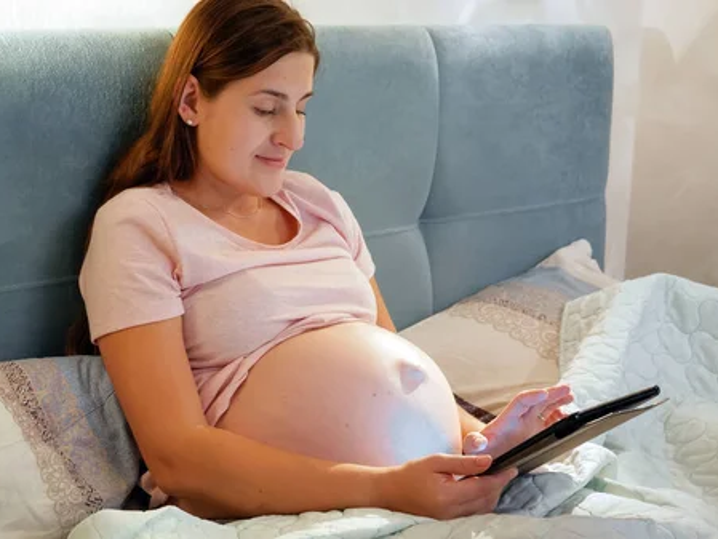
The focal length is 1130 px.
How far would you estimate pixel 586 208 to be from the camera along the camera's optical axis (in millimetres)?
2202

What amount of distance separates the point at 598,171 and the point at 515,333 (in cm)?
52

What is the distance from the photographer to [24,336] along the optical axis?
1.39 m

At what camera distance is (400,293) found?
73.1 inches

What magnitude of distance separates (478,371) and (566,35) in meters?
0.72

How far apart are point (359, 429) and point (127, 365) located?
28 cm

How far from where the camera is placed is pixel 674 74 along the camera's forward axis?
8.88 feet

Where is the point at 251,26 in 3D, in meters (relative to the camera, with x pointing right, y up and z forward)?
(-0.13, 0.30, 1.37)

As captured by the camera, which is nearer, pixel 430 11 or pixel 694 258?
pixel 430 11

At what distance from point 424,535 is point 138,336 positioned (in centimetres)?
39

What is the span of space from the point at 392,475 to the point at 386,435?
0.26ft

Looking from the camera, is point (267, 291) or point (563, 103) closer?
point (267, 291)

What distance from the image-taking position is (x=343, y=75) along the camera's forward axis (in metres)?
1.71

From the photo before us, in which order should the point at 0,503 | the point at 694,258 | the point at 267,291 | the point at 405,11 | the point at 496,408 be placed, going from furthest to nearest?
the point at 694,258, the point at 405,11, the point at 496,408, the point at 267,291, the point at 0,503

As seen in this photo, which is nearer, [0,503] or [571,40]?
[0,503]

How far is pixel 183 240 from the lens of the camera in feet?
4.41

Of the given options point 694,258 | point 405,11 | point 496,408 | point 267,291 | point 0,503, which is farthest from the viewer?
point 694,258

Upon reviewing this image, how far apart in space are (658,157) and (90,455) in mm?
1864

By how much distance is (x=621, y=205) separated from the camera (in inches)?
108

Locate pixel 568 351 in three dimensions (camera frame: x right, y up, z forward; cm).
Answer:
(33, -13, 178)

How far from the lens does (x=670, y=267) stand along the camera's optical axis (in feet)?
9.19

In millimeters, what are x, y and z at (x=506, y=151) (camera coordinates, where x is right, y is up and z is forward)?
(261, 210, 2022)

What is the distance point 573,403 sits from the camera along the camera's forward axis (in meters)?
1.50
